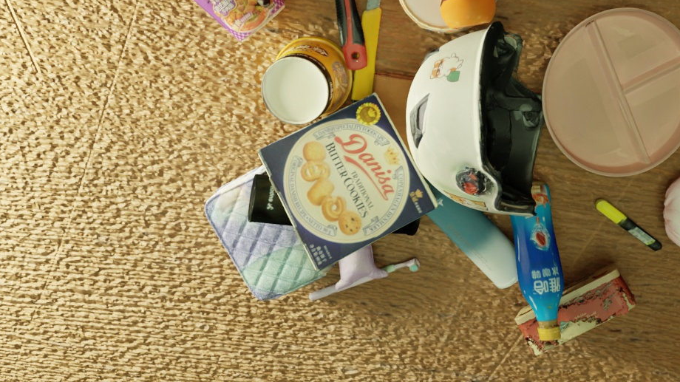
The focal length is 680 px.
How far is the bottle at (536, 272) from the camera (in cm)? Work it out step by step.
Opposite edges: (534, 183), (554, 341)
Real size across the view: about 22.7 cm
Size in pixels = sqrt((554 - 534)^2 + (341 - 183)^2) = 159 px
Distance from the camera = focal length * real size / size in pixels = 680 * 22.7 / 159 = 97.1 cm
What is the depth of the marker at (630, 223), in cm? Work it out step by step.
Opposite edges: (595, 200), (660, 249)
Real size across the view: about 12.1 cm
Size in pixels = sqrt((660 - 595)^2 + (249 - 200)^2) = 81 px
Distance from the camera = focal length * real size / size in pixels = 680 * 12.1 / 81 = 101.6 cm
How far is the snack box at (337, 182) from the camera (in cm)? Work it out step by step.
Opposite edges: (286, 211), (407, 149)
Real size across the view: about 18.4 cm
Size in pixels = sqrt((407 - 286)^2 + (211 - 149)^2) = 136 px
Distance from the camera = focal length * real size / size in pixels = 680 * 18.4 / 136 = 92.0 cm
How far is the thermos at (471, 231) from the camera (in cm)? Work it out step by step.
Opposite edges: (431, 190), (517, 277)
Real size across the view: about 17.9 cm
Size in pixels = sqrt((517 - 431)^2 + (277 - 190)^2) = 122 px
Distance from the camera = focal length * real size / size in pixels = 680 * 17.9 / 122 = 99.8 cm
